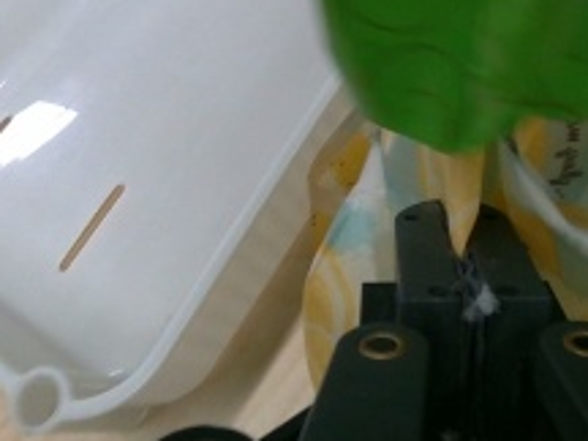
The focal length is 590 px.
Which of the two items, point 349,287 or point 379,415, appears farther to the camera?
point 349,287

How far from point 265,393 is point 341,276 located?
0.215 ft

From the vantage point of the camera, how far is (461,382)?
0.254ft

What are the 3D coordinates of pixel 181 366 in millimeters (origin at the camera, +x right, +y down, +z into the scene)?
(-29, 39, 168)

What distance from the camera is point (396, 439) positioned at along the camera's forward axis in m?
0.06

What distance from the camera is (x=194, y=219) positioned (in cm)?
21.0

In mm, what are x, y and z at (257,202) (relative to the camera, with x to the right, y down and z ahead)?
(-9, -5, 165)

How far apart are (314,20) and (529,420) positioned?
0.609 ft

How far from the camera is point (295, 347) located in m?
0.18

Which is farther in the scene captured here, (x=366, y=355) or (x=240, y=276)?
(x=240, y=276)

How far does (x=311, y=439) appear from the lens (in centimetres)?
5.7

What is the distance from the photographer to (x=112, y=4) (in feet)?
0.85

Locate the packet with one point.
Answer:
(532, 4)

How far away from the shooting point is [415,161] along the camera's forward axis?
12.7cm

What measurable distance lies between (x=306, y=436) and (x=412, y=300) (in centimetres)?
2.6

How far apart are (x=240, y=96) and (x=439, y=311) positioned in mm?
162

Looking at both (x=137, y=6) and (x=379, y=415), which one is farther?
(x=137, y=6)

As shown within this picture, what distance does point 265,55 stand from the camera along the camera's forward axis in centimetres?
22.7
